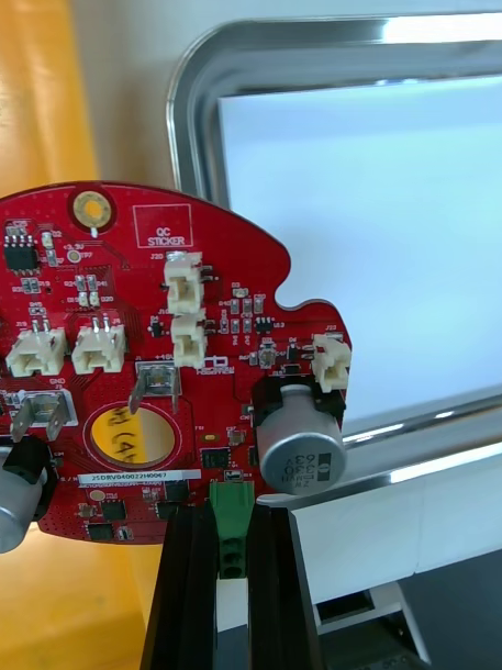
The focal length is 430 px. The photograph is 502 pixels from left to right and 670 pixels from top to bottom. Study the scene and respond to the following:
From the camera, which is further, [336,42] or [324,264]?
[324,264]

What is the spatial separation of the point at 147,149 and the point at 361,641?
2.174 feet

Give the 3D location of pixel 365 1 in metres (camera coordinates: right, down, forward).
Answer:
(0.058, -0.168, 0.210)

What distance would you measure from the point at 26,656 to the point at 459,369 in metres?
0.352

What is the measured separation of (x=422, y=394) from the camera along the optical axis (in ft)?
0.991

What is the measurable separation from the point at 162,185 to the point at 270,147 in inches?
2.35

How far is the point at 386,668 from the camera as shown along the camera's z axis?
56.3 centimetres

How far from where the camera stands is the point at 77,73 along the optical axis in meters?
0.190

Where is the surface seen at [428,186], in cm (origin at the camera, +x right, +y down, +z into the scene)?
(10.4, -8.7, 25.0)

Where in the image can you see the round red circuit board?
(149, 352)

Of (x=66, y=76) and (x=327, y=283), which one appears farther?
(x=327, y=283)

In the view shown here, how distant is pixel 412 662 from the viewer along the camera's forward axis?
57.1cm

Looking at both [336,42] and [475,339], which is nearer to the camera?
[336,42]

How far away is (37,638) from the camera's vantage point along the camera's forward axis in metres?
0.289

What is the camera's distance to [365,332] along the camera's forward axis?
10.75 inches

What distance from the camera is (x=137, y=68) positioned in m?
0.195

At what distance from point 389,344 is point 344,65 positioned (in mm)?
162

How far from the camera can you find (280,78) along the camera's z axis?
0.673 feet
